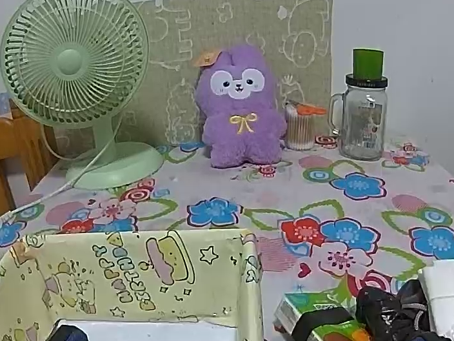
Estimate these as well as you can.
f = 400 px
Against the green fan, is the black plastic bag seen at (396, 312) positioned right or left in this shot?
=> Right
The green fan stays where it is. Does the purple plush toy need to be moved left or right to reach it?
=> Left
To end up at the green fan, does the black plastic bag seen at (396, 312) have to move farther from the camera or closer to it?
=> Farther
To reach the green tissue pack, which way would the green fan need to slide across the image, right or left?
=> Right
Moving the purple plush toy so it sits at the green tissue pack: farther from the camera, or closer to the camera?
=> Closer
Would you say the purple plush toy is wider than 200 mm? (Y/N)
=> N
